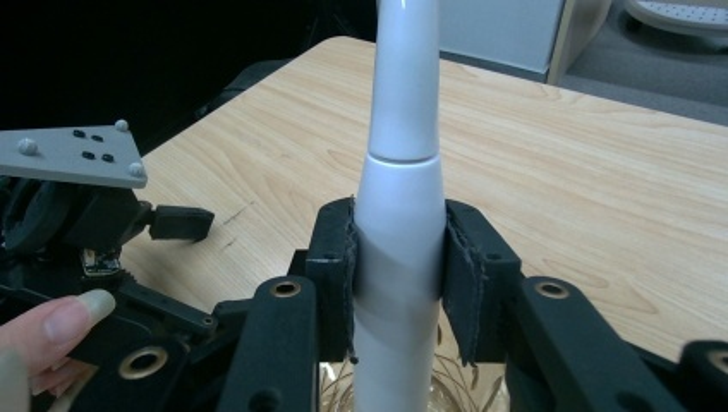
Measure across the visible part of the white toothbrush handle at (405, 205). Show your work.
True span ≈ 2.2 cm
Opposite edges: (354, 205), (445, 206)
Span in the image = √((445 − 354)² + (206 − 205)²) = 91 px
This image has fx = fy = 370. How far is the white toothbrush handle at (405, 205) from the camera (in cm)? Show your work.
Depth = focal length × true span / span in the image = 370 × 2.2 / 91 = 8.9 cm
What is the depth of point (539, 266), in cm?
22.9
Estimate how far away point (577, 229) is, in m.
0.244
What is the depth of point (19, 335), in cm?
13.8
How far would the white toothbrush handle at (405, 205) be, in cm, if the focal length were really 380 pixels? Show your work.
Depth = focal length × true span / span in the image = 380 × 2.2 / 91 = 9.2 cm
